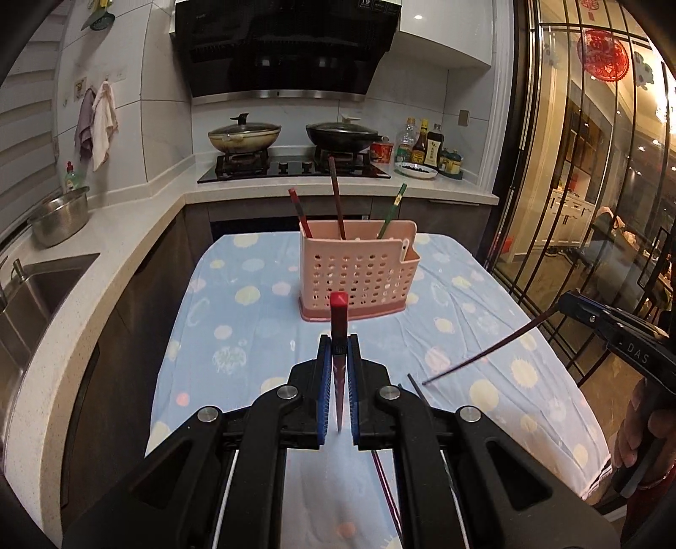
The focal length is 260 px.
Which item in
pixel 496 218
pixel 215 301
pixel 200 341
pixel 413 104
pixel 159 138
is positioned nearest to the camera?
pixel 200 341

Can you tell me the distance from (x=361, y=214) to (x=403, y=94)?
889 millimetres

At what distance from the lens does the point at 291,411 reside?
0.07 meters

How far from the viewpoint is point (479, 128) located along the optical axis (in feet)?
3.40

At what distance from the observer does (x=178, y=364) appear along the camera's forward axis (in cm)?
30.5

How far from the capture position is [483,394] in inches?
12.21

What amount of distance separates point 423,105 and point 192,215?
1.38 m

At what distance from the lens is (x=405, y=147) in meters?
1.28

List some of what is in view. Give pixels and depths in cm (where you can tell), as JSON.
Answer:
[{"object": "steel bowl", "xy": [59, 220]}, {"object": "pink perforated holder", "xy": [357, 270], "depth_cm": 37.1}, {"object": "blue spotted cloth", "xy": [237, 321], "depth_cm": 39.1}, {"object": "glass partition", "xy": [592, 211]}, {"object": "bright red chopstick", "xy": [339, 321]}]

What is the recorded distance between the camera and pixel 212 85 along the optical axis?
2.931 ft

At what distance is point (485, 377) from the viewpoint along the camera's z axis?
33.5 centimetres

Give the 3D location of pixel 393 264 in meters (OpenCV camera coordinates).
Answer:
(0.081, -0.014, 0.382)

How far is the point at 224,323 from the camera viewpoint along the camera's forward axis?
383mm

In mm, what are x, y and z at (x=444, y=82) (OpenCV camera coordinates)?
(648, -1176, 1173)

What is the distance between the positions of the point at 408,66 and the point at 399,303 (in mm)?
1434

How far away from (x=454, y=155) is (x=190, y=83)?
1389 millimetres

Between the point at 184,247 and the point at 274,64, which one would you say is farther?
the point at 274,64

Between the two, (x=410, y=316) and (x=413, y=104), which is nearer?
(x=410, y=316)
